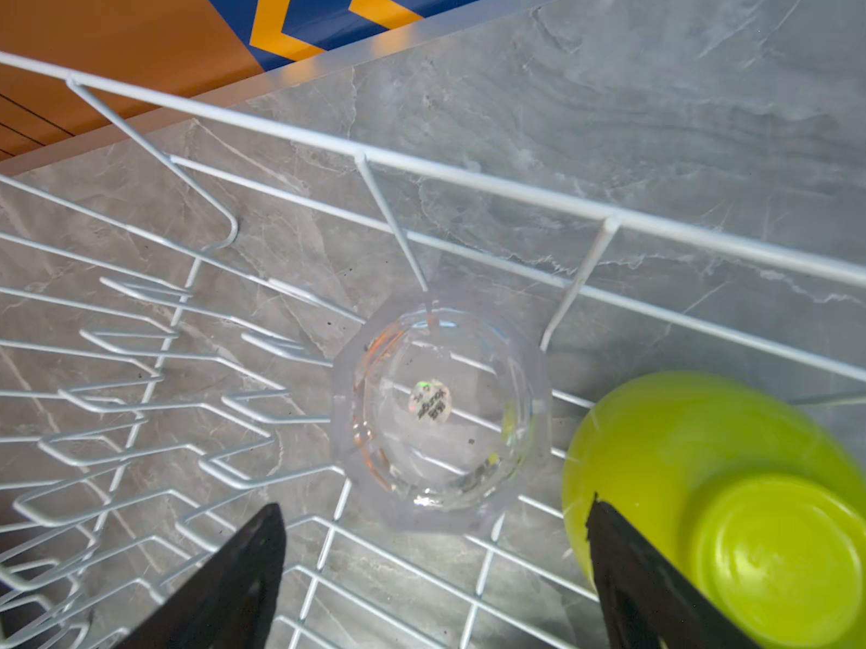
what's the forward distance to the lime-green bowl at (717, 477) from the fingertips along the gripper's axis
Roughly is fine. Tell me briefly.
0.02 m.
Which way should I jog the tool to line it up with the lime-green bowl at (717, 477), left or right? Tell me briefly.
Hmm, right.
